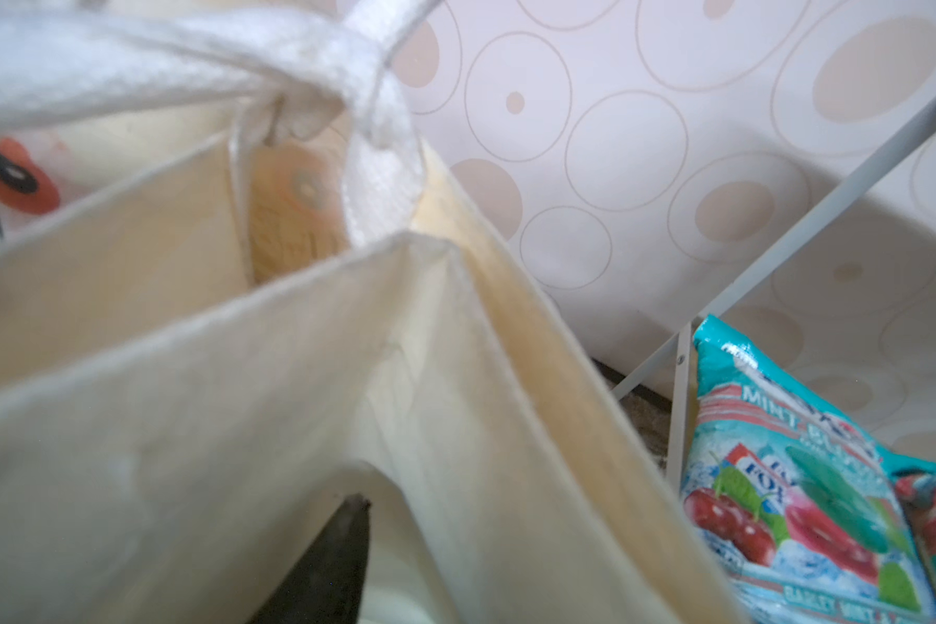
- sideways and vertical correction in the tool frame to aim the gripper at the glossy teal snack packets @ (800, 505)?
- right: 6.2 in and down: 2.3 in
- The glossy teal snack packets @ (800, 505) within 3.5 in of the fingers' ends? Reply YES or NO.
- NO
